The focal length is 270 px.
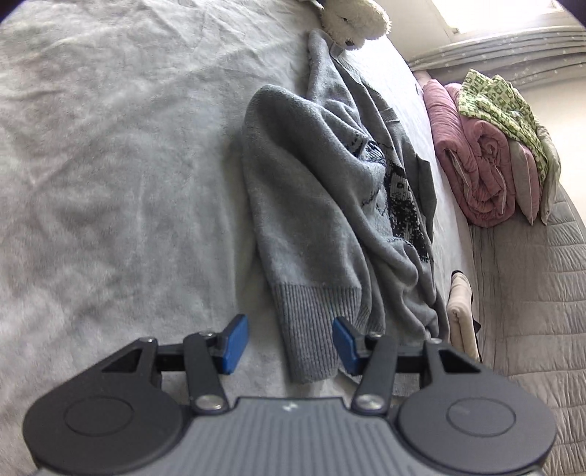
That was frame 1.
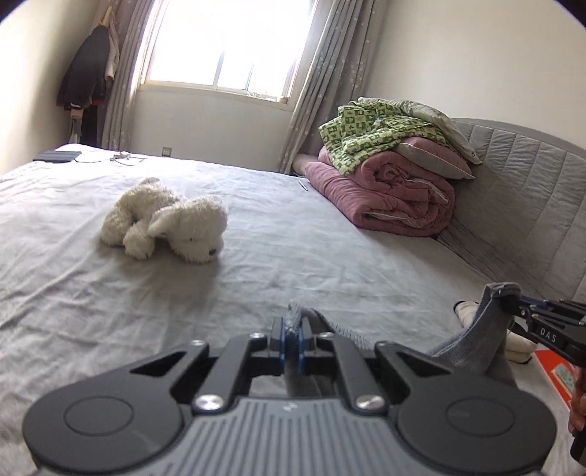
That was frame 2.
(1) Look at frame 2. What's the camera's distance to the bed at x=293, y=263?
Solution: 59.6 centimeters
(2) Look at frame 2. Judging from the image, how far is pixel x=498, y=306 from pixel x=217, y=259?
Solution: 48.1 centimeters
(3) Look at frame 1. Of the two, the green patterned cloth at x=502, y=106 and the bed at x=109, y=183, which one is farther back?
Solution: the green patterned cloth
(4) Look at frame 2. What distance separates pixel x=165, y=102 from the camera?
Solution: 189.9 centimeters
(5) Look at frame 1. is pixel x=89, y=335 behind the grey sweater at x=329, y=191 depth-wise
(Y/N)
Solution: N
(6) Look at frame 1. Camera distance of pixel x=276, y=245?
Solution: 17.6 centimeters
